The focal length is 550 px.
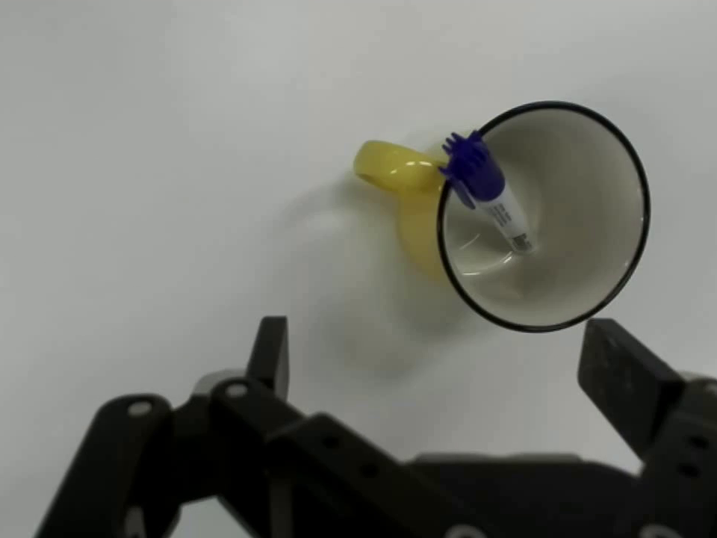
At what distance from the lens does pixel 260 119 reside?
28.7 cm

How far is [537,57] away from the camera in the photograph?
311 mm

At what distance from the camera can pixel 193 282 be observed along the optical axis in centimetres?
29.4

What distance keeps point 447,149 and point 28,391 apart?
250 mm

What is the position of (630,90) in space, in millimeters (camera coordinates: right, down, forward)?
(157, -103, 325)

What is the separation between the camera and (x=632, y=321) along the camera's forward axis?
35.0 centimetres

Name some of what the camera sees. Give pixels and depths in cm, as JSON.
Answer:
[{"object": "pen", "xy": [480, 176], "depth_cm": 20.8}, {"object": "cup", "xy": [602, 240], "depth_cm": 25.7}]

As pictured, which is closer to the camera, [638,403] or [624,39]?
[638,403]

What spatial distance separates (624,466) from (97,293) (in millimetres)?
344

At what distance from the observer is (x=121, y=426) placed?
0.327ft

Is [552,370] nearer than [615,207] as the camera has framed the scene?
No

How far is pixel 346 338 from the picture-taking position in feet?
1.037

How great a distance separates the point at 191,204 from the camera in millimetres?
287

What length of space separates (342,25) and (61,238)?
7.22 inches

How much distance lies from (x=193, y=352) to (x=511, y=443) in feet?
0.667

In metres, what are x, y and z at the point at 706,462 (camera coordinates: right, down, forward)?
(0.055, 0.031, 0.089)

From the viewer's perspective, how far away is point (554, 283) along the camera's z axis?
0.275 m

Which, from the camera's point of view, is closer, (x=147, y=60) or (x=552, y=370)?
(x=147, y=60)
